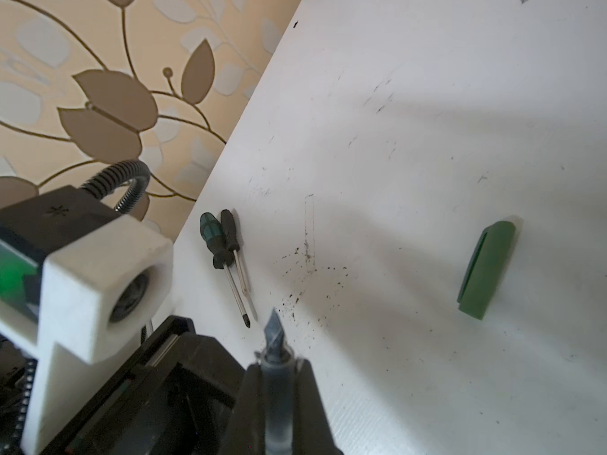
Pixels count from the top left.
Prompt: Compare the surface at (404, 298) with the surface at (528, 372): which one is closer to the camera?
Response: The surface at (528, 372)

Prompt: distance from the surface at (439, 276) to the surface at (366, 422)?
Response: 10.9 centimetres

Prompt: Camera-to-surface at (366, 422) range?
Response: 22.5 centimetres

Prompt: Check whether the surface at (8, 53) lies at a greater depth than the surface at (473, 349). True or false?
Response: True

